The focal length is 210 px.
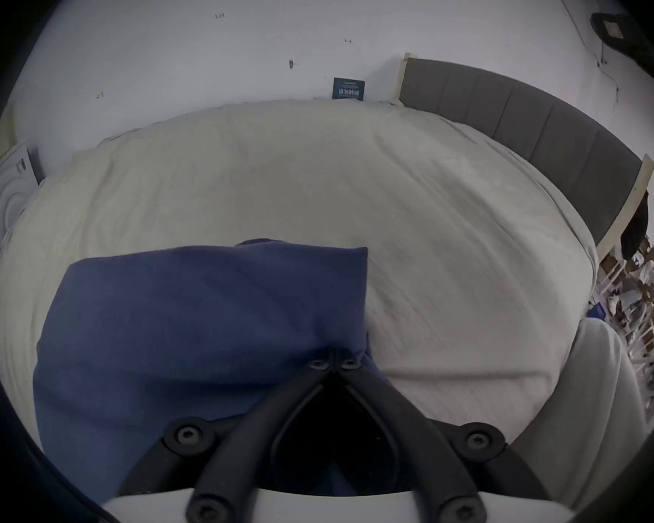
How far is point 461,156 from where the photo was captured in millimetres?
361

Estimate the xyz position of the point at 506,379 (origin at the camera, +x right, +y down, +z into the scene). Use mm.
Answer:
(130, 89, 102)

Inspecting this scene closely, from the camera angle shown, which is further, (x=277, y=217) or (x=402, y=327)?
(x=277, y=217)

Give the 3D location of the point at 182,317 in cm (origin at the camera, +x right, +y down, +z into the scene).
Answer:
(-7.8, 3.0, 9.4)

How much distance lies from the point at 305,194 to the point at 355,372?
175 millimetres

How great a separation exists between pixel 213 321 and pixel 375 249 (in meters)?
0.131

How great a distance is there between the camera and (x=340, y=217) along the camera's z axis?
7.56 inches

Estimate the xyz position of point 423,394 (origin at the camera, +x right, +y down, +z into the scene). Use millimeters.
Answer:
(56, 79, 100)

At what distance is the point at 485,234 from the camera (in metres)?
0.204

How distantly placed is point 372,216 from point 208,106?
1.037 metres

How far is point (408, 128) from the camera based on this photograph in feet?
1.426

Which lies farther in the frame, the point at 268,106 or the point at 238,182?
the point at 268,106

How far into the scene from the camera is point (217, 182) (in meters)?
0.209

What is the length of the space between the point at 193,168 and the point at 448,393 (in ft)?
1.153

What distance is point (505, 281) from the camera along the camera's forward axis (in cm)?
16.2

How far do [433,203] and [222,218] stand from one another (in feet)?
0.764

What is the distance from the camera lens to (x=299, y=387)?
2.83 inches

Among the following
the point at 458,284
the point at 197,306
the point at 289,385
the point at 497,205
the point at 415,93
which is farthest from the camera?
the point at 415,93

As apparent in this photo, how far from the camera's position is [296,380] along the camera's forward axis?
0.077m

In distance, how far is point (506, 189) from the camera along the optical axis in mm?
304

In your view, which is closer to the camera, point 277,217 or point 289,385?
point 289,385

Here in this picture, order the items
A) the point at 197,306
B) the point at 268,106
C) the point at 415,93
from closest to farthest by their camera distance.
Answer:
the point at 197,306 < the point at 268,106 < the point at 415,93

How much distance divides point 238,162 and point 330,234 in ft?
0.569
